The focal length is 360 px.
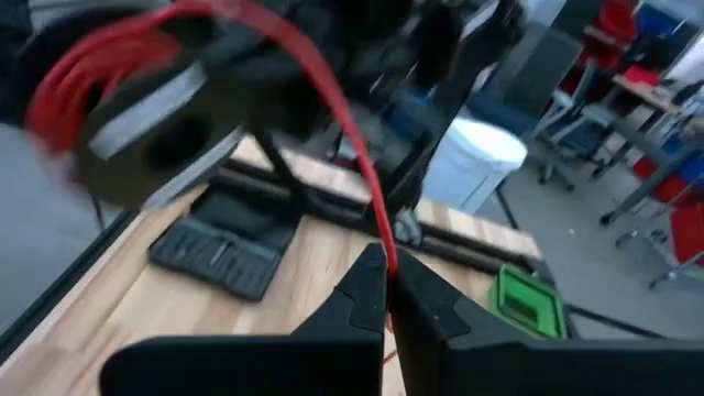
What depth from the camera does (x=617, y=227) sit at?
3.064 meters

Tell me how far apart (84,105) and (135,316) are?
1.191 feet

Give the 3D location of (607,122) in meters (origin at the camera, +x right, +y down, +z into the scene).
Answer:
(2.214, -0.675, 3.080)

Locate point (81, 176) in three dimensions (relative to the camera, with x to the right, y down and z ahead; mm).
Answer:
(-83, -7, 108)

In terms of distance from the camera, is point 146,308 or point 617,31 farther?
point 617,31

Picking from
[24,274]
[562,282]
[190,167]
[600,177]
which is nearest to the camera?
[190,167]

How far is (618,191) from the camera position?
363.9cm

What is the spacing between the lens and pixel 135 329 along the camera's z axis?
1.266 ft

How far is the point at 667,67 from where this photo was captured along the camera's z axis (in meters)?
3.527

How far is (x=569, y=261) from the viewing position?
2.379m

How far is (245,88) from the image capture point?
0.157 metres

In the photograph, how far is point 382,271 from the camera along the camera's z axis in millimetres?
86

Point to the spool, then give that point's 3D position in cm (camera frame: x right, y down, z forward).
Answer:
[99,89], at (-8.0, -3.5, 11.2)

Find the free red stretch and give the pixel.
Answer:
[381, 212]

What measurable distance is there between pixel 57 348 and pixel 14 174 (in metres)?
1.465

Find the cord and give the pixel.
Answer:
[342,110]

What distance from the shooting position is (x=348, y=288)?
7.6 centimetres

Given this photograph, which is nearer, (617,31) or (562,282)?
(562,282)

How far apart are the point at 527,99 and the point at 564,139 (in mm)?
804

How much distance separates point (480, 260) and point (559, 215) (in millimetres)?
2620
